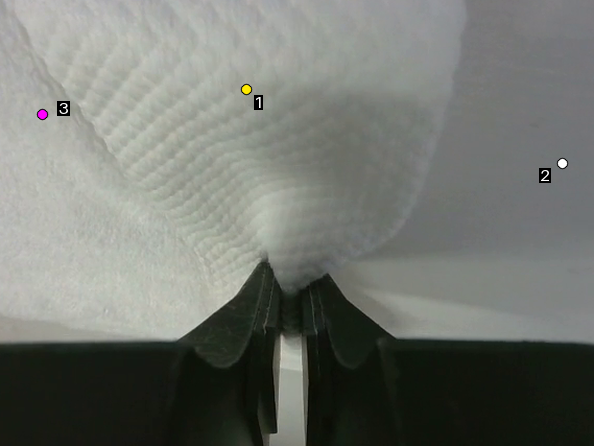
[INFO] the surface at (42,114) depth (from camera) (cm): 12
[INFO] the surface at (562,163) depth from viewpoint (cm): 10
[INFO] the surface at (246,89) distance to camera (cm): 10
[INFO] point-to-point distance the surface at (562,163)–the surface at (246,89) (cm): 8
